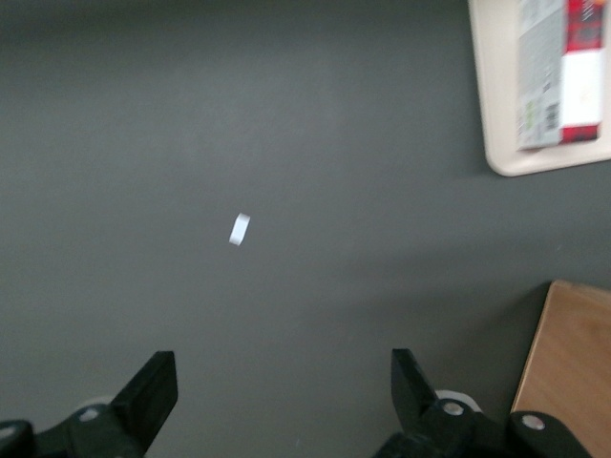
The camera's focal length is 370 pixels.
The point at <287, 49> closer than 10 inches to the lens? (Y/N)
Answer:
N
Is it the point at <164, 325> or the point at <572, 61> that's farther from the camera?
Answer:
Of the point at <164, 325> and the point at <572, 61>, the one farther from the camera is the point at <164, 325>.
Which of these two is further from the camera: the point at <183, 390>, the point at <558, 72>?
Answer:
Of the point at <183, 390> and the point at <558, 72>, the one with the larger depth is the point at <183, 390>.
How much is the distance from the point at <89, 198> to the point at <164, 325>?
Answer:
The distance of the point at <89, 198> from the point at <164, 325> is about 8.8 inches.
